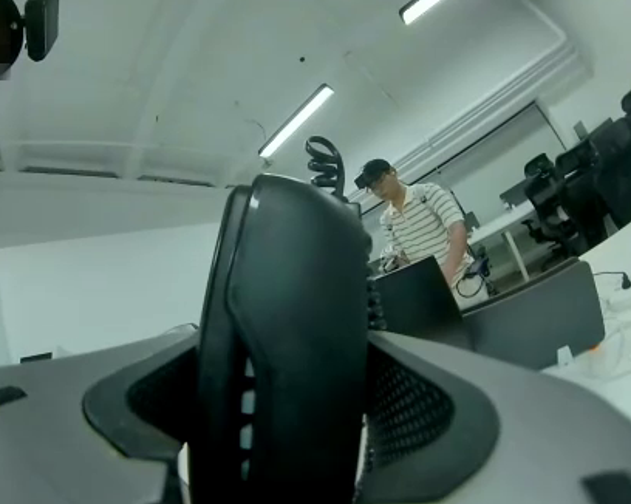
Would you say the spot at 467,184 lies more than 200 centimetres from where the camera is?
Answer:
yep
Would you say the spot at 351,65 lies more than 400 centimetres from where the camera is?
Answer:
nope
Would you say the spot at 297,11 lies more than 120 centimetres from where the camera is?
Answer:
yep
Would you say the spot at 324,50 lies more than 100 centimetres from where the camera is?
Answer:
yep
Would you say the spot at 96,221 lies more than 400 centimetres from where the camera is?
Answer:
nope
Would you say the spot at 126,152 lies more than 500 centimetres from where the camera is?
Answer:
nope
